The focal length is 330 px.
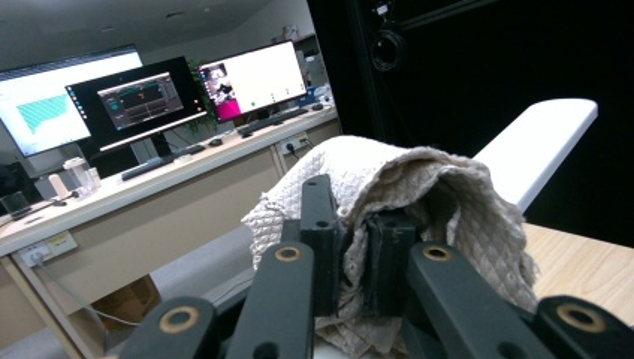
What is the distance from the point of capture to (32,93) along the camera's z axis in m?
3.497

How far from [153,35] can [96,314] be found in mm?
5118

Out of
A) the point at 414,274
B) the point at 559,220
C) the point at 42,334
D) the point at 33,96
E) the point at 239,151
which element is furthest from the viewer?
the point at 33,96

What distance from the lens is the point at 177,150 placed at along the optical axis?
1891mm

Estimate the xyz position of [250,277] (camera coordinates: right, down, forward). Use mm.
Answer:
(-382, 565, 1873)

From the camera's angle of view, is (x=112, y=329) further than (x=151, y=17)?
No

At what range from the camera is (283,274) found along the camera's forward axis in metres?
0.064

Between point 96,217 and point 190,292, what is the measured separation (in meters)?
0.763

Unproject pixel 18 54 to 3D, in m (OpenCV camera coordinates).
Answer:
(-3.750, -1.576, 4.062)

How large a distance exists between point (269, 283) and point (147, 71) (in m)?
2.009

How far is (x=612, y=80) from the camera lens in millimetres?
924

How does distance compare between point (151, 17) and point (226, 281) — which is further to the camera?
point (151, 17)

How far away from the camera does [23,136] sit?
354.9 centimetres

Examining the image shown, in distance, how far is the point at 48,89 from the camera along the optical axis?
11.676 ft

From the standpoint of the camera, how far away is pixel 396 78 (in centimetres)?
147.7

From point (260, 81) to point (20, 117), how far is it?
3242 mm

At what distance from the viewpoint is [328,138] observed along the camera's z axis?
190.9 cm

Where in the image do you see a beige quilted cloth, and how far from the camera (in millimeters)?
(389, 202), 89 millimeters
